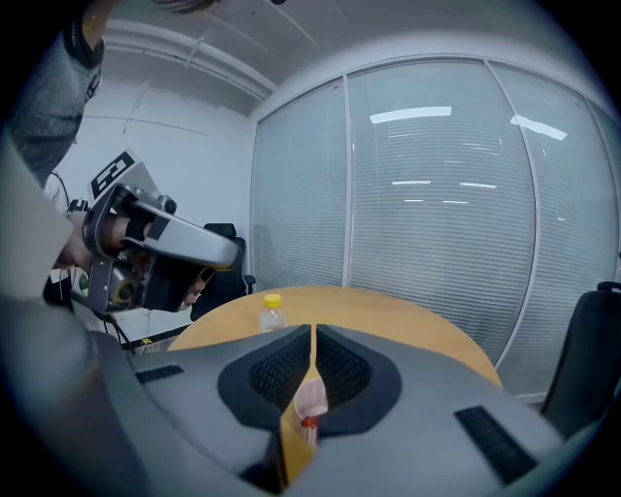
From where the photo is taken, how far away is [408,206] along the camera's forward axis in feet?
2.28

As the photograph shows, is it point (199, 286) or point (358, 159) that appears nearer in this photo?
point (199, 286)

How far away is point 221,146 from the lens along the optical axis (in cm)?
130.5

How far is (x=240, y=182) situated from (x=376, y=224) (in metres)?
1.57

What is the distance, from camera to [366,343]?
2.77 inches

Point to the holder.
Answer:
(312, 395)

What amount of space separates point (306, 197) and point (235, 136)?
136.2 cm

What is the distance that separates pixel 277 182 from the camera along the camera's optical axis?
1230 millimetres

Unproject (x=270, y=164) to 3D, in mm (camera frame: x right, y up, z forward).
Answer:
(-404, 820, 1272)

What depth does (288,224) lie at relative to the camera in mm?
1196

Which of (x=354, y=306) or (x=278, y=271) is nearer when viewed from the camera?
(x=354, y=306)

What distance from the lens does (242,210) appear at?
154.7 centimetres

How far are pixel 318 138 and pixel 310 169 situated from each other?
0.841 feet

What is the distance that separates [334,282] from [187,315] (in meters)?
1.51

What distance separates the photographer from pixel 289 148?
112.0 centimetres

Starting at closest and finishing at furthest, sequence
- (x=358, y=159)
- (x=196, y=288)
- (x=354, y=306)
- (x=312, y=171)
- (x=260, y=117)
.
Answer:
(x=196, y=288) < (x=354, y=306) < (x=358, y=159) < (x=312, y=171) < (x=260, y=117)

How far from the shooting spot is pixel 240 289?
1427mm

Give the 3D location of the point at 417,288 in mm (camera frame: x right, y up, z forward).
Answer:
(583, -218, 694)
